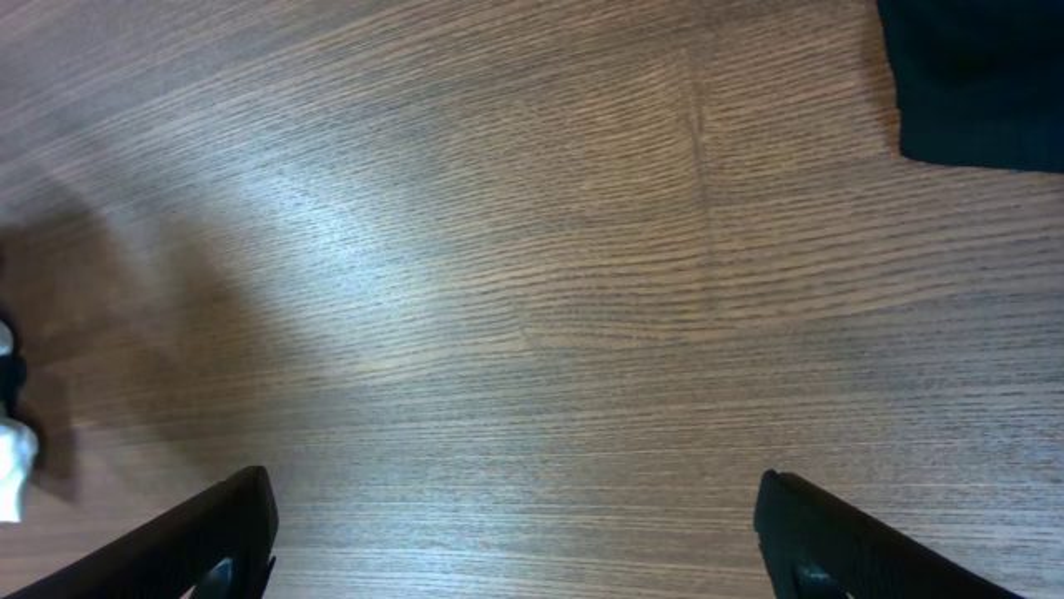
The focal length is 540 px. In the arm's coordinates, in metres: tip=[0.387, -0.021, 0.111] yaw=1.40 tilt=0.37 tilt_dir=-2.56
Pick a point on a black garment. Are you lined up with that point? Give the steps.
Black garment: at (973, 49)
Where the gripper would land: (608, 338)
Offset right in the image: about 0.107 m
Offset up in the image: about 0.098 m
Image right, in the arm's axes = (cos(yaw), sin(yaw)) = (cos(1.40), sin(1.40)) = (0.170, 0.985)
Image up, in the arm's axes = (-sin(yaw), cos(yaw)) = (-0.985, 0.170)
Move = offset right * image right + offset up * image up = 0.107 * (0.170, 0.985) + 0.098 * (-0.985, 0.170) = (-0.078, 0.122) m
Target = tip + move = (0.387, -0.021) + (-0.078, 0.122) = (0.309, 0.101) m
Distance to move = sqrt((-0.078)^2 + 0.122^2) = 0.145 m
Lined up (within 0.02 m)? 0.145 >= 0.02, so no
